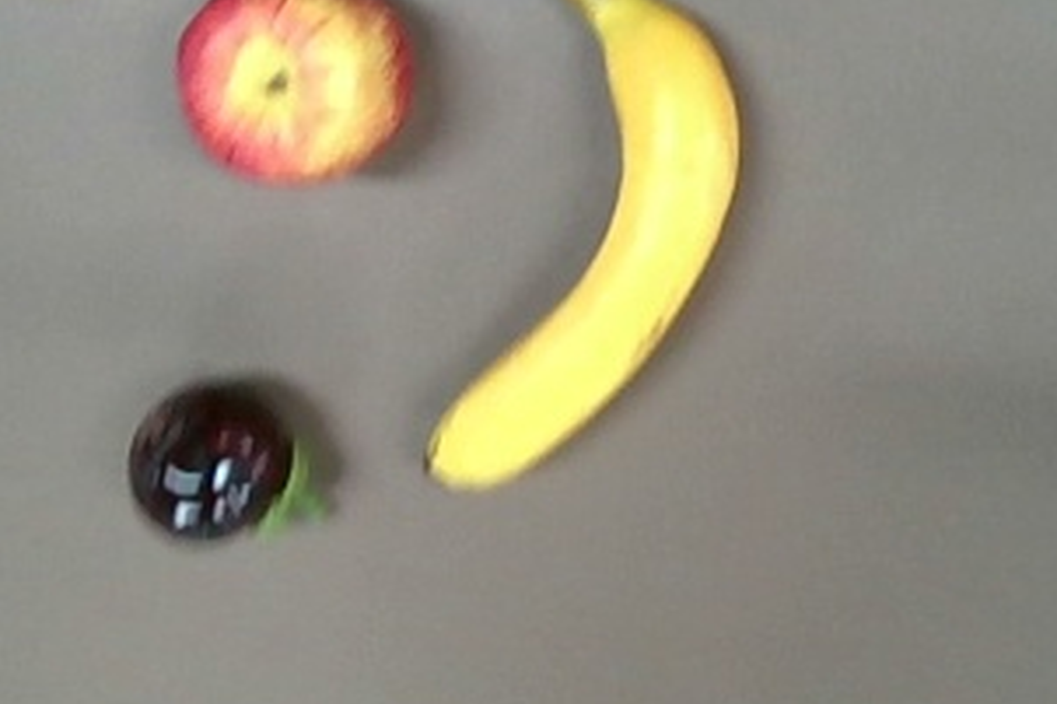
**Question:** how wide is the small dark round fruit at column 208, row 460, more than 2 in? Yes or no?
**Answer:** Yes.

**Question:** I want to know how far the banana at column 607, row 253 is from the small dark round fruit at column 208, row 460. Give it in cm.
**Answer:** ~16.0 cm.

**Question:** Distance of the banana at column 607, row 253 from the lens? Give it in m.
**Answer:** ~0.453 m.

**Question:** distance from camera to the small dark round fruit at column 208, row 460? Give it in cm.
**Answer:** ~48.4 cm.

